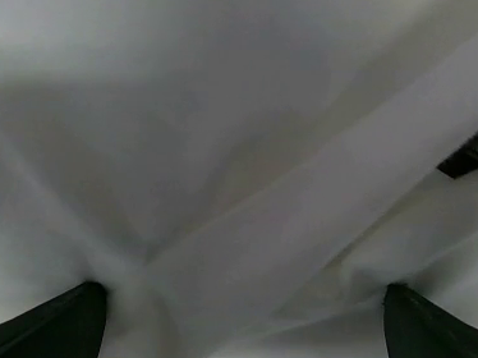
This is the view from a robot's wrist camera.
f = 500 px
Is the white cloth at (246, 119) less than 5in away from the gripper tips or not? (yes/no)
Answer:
Yes
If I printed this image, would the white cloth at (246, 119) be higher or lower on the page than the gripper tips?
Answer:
Higher
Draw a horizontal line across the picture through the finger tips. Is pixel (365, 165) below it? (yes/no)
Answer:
No
